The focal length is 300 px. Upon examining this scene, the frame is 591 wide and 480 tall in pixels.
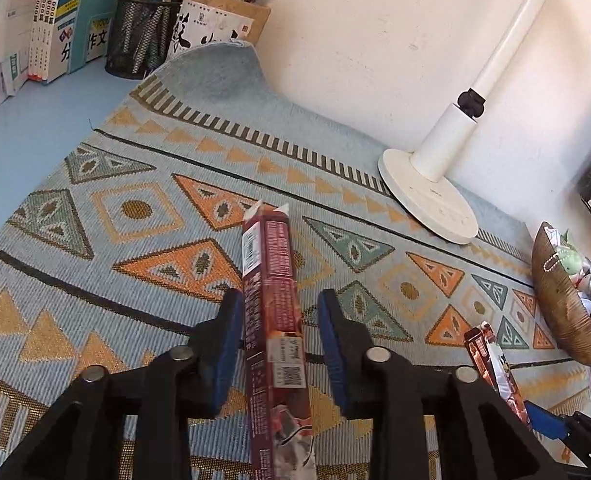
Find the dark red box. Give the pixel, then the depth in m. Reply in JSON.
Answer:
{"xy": [277, 333], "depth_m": 0.124}

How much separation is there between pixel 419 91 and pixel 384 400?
1.310 feet

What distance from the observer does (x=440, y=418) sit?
6.4 centimetres

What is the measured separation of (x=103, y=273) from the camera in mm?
125

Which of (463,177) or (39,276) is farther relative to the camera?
(463,177)

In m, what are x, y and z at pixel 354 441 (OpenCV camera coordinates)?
(0.031, 0.101, 0.122)

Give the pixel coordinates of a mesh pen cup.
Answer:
(141, 38)

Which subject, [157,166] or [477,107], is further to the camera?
[477,107]

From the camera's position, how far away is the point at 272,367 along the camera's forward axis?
4.40 inches

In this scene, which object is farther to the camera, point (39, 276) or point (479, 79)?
point (479, 79)

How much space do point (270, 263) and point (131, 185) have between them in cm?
10.5

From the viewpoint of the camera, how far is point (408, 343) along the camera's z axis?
0.593 feet

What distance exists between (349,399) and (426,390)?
0.022 meters

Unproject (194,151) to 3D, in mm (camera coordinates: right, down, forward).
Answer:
(-80, -70, 220)

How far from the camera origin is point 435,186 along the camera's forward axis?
347mm

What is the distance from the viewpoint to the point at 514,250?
40.1cm

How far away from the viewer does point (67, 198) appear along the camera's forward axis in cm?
13.9

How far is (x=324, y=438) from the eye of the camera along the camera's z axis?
119 millimetres

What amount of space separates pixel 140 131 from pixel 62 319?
0.552 ft
